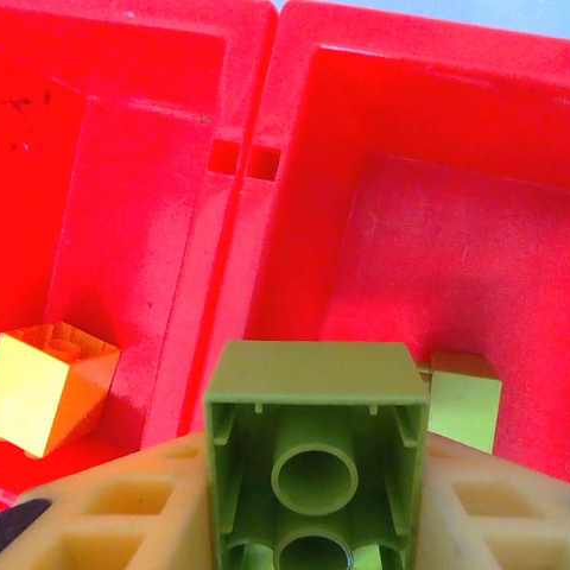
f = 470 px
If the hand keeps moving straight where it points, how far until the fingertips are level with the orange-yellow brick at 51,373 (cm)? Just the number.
6.6
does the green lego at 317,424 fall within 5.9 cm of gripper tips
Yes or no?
Yes
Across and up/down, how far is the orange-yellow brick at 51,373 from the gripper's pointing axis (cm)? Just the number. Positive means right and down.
-9.4, 3.2
